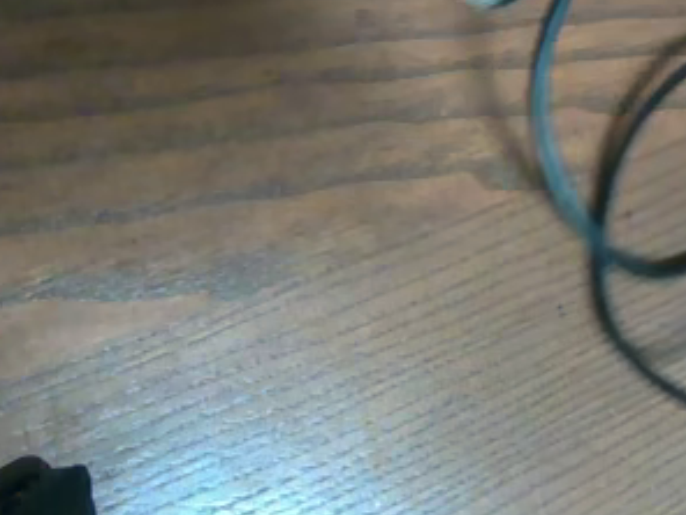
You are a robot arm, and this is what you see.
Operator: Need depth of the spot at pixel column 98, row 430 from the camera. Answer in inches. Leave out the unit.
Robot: 6.9
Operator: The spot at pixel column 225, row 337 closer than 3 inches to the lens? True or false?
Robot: False.
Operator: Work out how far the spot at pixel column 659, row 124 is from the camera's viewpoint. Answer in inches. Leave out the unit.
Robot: 9.1
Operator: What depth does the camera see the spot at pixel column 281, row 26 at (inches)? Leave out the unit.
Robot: 7.5
